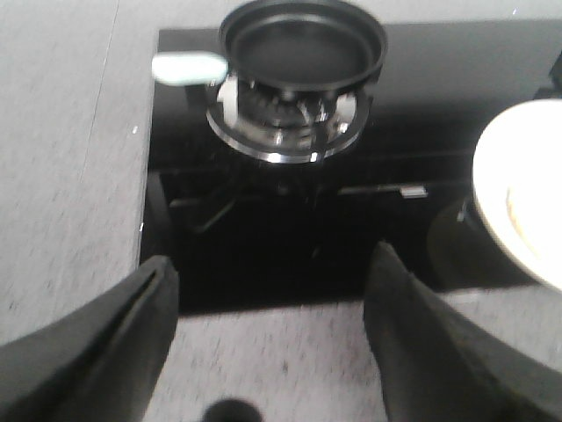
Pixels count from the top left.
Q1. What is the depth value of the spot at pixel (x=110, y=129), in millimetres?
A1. 451 millimetres

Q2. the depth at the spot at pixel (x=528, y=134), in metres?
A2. 0.368 metres

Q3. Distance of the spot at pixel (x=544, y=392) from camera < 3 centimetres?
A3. No

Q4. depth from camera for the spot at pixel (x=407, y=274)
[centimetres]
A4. 10.0 centimetres

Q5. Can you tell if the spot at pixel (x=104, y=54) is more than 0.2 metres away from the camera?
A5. Yes

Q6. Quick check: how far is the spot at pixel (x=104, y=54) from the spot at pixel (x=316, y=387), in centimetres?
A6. 45.0 centimetres

